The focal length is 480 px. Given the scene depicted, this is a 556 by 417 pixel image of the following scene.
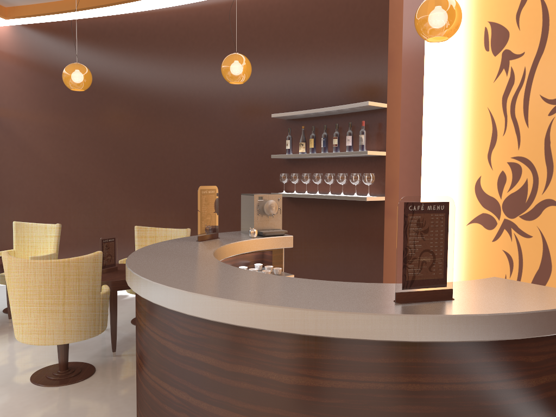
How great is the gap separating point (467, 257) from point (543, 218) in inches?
34.7

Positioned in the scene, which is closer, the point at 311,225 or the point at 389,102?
the point at 389,102

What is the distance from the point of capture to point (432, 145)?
16.6 ft

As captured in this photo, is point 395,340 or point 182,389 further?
point 182,389

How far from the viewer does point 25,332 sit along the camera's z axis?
351 centimetres

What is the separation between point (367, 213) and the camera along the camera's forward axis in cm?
473

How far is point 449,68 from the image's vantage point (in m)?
4.82

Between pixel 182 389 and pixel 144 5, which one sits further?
pixel 144 5

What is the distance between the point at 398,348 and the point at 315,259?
3.51 meters

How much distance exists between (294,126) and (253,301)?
3775mm

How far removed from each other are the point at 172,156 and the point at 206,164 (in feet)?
1.84

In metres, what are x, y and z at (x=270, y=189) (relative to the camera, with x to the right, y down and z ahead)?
(-0.09, -0.23, 5.67)

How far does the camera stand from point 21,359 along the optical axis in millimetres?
4157

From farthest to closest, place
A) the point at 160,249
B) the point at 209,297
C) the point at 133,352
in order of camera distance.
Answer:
the point at 133,352, the point at 160,249, the point at 209,297

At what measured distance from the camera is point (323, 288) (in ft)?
6.89

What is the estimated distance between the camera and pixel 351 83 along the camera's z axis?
190 inches

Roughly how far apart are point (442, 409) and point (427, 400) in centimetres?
7

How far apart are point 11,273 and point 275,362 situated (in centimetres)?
248

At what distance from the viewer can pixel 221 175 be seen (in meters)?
6.07

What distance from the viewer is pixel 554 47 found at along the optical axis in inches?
151

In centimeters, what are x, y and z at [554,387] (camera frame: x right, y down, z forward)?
(109, 70, 189)

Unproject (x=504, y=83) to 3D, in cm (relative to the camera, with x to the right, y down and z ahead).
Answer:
(200, -111, 426)

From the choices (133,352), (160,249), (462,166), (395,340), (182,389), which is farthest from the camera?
(462,166)
